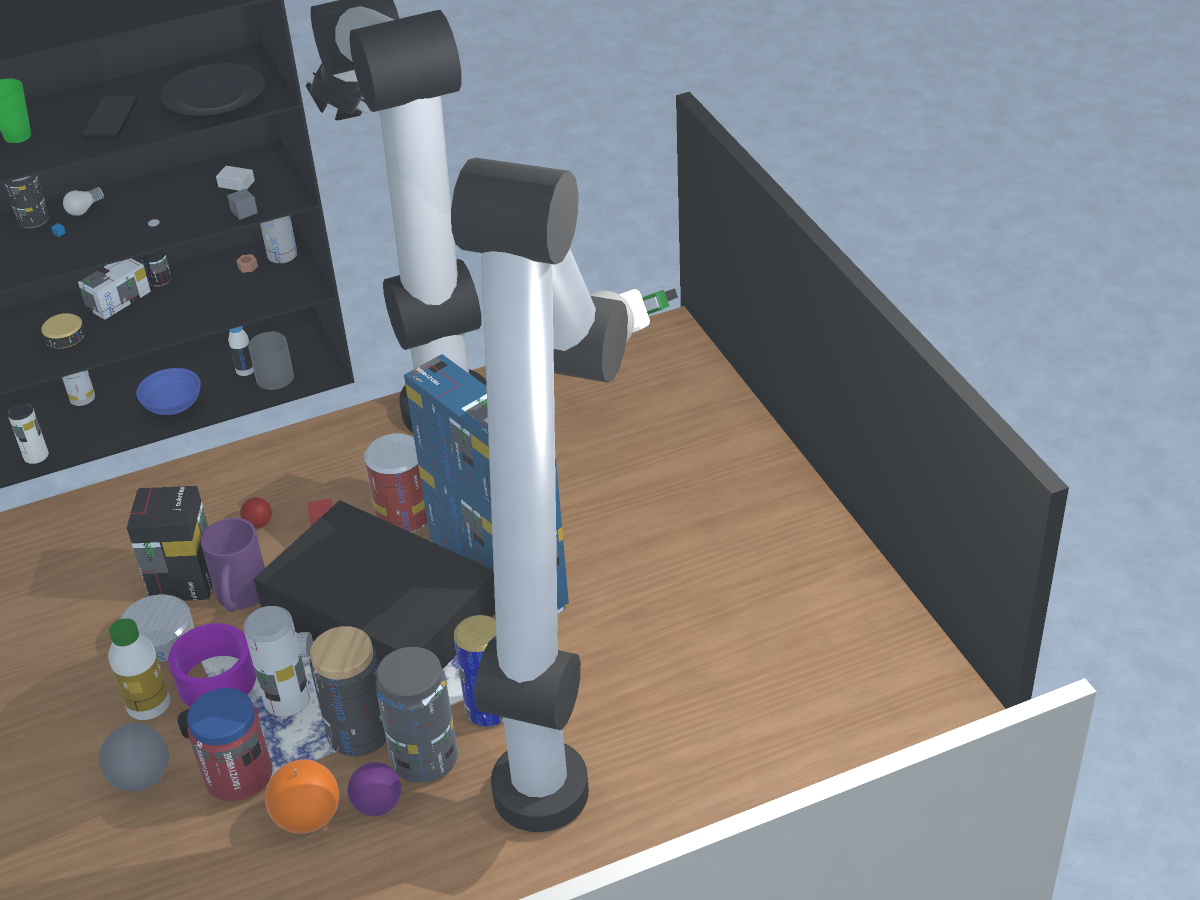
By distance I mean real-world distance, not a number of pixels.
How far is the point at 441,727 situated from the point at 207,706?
0.249 metres

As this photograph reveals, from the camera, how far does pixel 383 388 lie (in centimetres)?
388.1

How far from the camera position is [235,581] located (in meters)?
2.053

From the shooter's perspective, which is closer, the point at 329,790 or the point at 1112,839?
the point at 329,790

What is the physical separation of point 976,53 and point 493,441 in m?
3.689

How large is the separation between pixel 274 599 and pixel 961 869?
83.9 cm

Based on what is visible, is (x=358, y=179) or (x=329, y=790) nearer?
(x=329, y=790)

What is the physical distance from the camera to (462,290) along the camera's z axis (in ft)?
7.169

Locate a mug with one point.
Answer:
(233,562)

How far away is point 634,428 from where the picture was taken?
229.9 centimetres

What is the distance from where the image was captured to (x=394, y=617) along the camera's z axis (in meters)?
1.969

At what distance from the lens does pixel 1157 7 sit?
502.5cm

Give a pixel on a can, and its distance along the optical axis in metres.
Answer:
[161,621], 2.027 metres

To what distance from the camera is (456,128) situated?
4710mm

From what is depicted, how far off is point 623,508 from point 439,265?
383mm

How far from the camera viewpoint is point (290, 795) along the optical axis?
1.788 metres

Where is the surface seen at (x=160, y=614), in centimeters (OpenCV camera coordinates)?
(-51.9, 19.4, 203.6)

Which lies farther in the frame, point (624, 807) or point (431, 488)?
point (431, 488)

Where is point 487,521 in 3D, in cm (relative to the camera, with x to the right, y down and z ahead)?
(-13.0, 8.3, 198.8)
